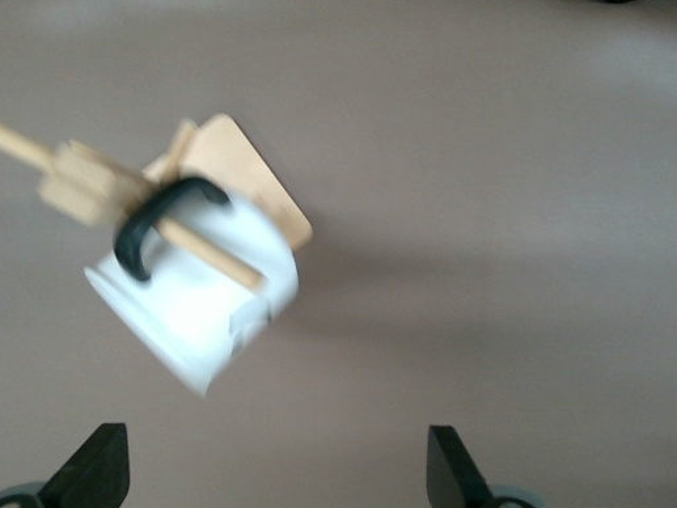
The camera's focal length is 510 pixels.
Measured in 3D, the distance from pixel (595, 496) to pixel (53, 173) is twenty-five inches.
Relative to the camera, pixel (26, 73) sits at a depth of twenty-one inches.
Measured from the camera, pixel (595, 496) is twenty-three inches away.
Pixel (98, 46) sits twenty-one inches from the camera.
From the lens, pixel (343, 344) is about twenty-two inches away.
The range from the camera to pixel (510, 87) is twenty-two inches.
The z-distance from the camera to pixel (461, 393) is twenty-three inches.
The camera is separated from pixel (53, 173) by eight inches.
